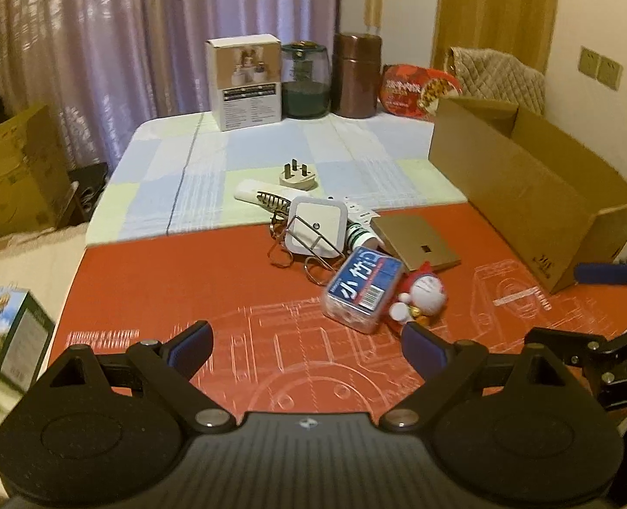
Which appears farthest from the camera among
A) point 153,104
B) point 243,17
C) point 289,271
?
point 153,104

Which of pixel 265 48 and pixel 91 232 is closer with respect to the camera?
pixel 91 232

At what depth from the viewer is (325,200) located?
362 millimetres

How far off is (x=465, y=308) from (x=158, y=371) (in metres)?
0.326

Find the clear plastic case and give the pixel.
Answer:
[362,289]

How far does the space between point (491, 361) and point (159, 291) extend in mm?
335

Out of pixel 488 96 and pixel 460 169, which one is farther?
pixel 488 96

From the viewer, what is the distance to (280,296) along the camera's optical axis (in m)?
0.335

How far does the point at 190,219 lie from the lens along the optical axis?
421 millimetres

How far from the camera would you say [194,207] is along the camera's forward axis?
0.440m

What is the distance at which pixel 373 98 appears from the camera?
26.92 inches

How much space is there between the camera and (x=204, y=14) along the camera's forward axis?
3.658 feet

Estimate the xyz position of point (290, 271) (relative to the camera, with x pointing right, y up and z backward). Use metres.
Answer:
(-0.026, -0.019, -0.361)

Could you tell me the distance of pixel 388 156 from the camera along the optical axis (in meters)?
0.567

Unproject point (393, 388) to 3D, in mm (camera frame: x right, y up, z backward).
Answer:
(70, -118, -263)

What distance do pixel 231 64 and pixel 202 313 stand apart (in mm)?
481

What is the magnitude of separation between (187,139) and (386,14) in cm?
82.1

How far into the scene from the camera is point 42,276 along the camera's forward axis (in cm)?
66.4
